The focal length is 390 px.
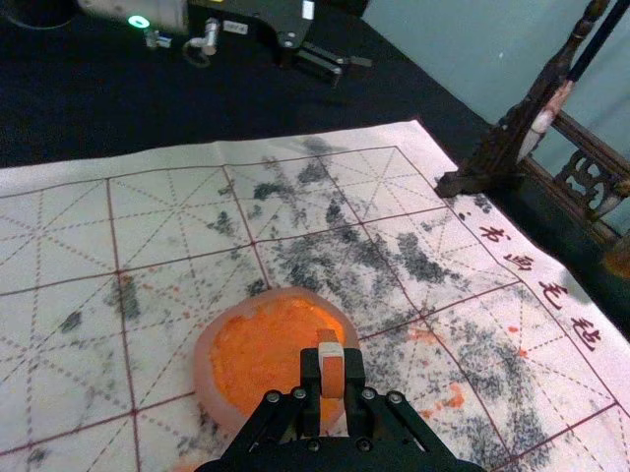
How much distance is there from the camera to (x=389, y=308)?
11.30 inches

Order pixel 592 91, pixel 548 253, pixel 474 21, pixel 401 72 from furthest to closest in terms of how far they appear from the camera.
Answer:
pixel 401 72, pixel 474 21, pixel 592 91, pixel 548 253

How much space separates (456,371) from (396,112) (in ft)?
1.105

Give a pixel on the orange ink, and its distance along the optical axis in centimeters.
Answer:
(261,355), 23.3 centimeters

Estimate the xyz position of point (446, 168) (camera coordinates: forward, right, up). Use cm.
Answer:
(42.1, 14.5, 7.3)

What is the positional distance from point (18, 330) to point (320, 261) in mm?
203

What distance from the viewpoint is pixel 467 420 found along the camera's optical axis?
23.5cm

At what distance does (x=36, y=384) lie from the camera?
0.703 feet

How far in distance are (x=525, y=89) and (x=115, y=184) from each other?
0.461m

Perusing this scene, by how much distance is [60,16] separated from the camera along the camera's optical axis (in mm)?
278

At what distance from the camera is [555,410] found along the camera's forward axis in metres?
0.249

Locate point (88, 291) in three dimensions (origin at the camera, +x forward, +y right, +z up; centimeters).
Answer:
(25.7, -15.0, -3.7)

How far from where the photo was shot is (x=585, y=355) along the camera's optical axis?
0.916ft

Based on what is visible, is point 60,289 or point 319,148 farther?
point 319,148

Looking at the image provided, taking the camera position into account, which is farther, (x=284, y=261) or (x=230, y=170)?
(x=230, y=170)

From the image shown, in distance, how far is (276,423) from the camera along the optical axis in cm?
12.9

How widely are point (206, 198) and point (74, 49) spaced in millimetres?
305

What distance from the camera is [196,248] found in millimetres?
297
